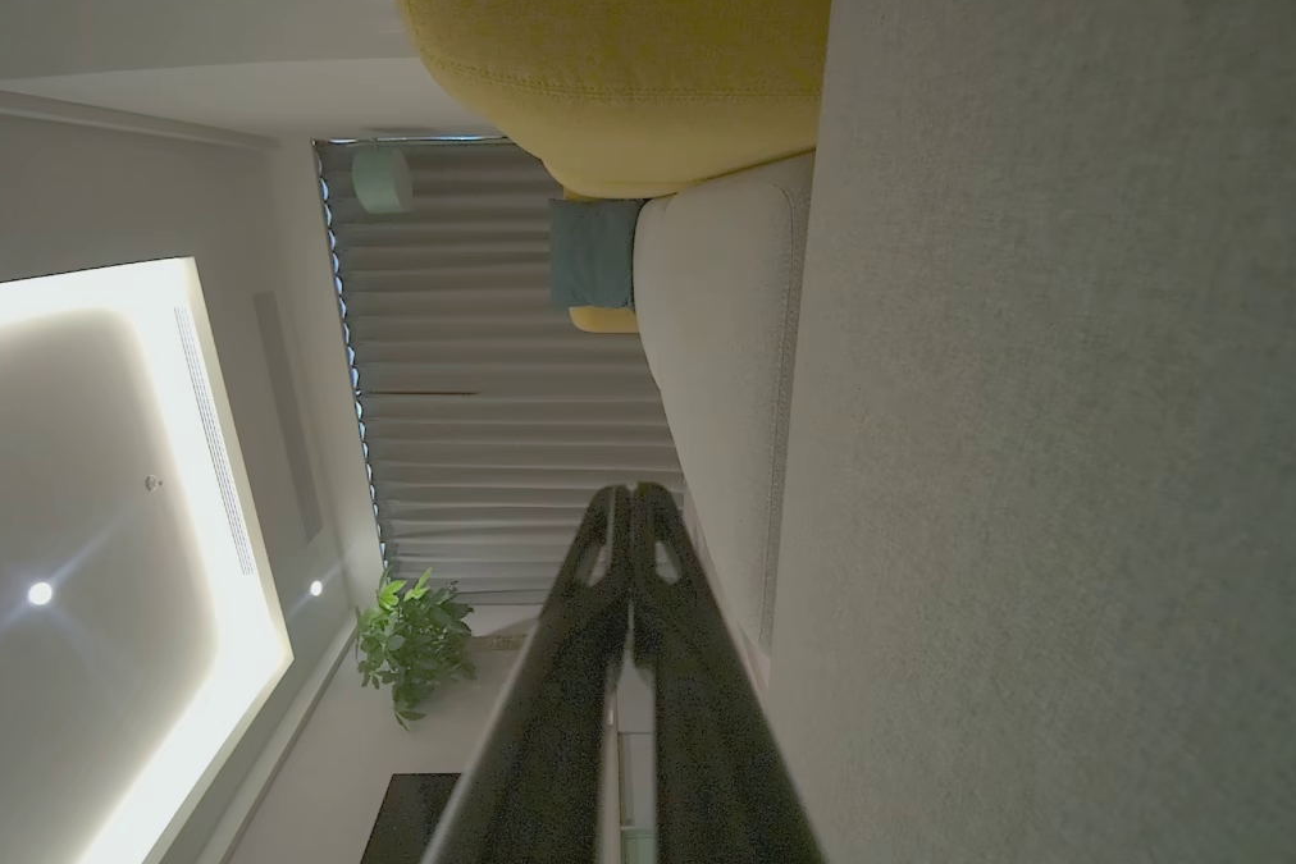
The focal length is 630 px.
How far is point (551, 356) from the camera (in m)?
3.88
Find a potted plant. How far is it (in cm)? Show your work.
Position in the image: (413, 639)
Edge pixels: (362, 677), (460, 600)
Size in the image = √((460 − 362)² + (677 − 600)²) = 125 px
Physical size ≈ 70.7 cm
Distance from the camera = focal length × physical size / size in the image = 630 × 70.7 / 125 = 356.3 cm
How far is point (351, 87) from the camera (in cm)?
200.8
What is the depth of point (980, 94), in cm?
19.2
